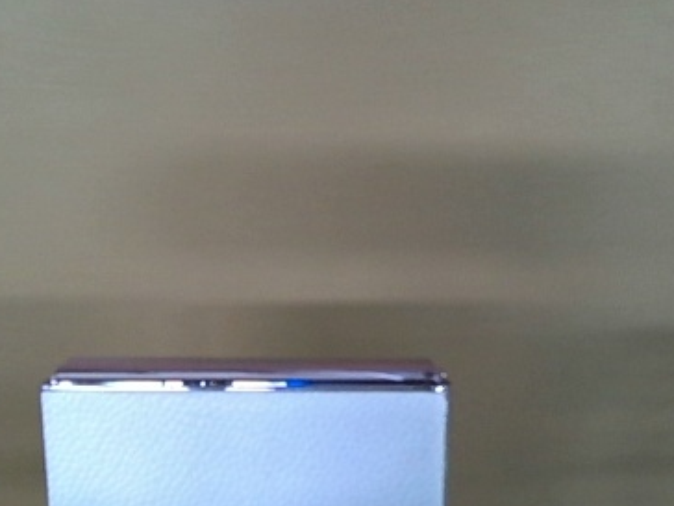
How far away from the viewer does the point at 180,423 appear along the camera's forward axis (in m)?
0.12

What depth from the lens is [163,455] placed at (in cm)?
12.4

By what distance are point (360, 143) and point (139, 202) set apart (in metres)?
0.07

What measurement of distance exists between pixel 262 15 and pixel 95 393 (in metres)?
0.13

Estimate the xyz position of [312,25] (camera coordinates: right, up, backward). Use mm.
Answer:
(-8, 67, -217)

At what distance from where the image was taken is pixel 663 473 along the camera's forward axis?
262mm

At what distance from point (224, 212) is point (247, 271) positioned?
2.0cm

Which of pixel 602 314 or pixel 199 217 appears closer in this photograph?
pixel 199 217

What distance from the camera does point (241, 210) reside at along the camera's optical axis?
22.5 centimetres

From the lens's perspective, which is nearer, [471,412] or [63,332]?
[63,332]

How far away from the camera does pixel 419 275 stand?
9.29 inches

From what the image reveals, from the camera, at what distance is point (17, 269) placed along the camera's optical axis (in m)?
0.22

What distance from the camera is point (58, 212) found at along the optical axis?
0.22 meters

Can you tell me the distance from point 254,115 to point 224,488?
127mm

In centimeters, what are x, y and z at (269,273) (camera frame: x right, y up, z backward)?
(-2.2, -0.7, -23.0)

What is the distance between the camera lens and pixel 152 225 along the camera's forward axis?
22.3cm

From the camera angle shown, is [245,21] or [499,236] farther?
[499,236]

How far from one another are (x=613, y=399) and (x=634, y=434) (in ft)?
0.06

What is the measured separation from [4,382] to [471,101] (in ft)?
0.57

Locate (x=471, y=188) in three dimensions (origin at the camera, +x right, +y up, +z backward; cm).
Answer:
(4.2, 2.0, -23.2)

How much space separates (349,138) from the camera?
0.737 feet
